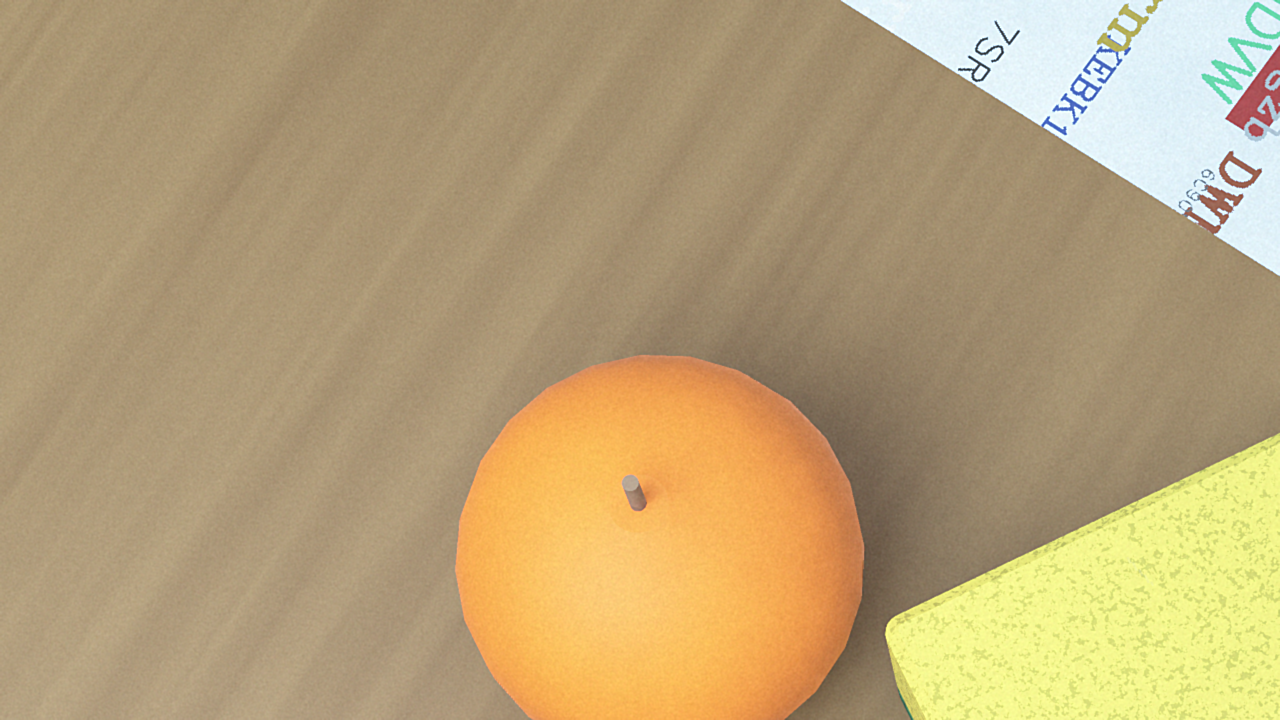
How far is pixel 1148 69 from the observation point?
2.231 feet

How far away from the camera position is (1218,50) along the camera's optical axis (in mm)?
680

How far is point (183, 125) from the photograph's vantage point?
0.697 meters

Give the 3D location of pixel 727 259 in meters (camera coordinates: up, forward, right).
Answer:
(0.016, 0.678, 0.014)

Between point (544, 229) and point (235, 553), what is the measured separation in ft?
0.241

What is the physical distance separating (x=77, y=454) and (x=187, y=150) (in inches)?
2.18

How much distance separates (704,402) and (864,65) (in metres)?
0.094

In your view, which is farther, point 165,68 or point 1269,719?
point 165,68

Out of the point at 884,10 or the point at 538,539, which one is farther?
the point at 884,10

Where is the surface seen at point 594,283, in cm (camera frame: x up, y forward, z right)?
(1.3, 67.9, -0.7)

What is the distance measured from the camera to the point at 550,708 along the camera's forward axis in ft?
2.027

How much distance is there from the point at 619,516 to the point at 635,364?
0.029 meters

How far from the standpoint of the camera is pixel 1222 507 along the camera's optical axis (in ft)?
2.020

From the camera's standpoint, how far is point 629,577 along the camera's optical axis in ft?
1.980

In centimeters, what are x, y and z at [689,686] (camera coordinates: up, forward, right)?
(-4.8, 60.7, 0.7)

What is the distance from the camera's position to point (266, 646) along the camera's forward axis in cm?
66.5

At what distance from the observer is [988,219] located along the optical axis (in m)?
0.675

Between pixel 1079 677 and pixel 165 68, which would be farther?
pixel 165 68

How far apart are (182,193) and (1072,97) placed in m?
0.149

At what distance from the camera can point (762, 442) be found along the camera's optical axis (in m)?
0.613

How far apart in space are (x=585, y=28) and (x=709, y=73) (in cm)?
2.3
